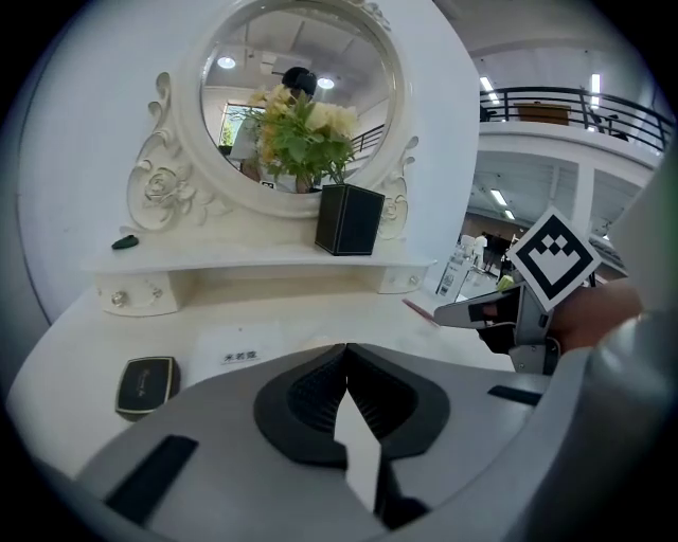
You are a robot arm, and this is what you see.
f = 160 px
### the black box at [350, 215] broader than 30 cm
no

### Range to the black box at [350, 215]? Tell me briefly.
Looks like 25.1 cm.

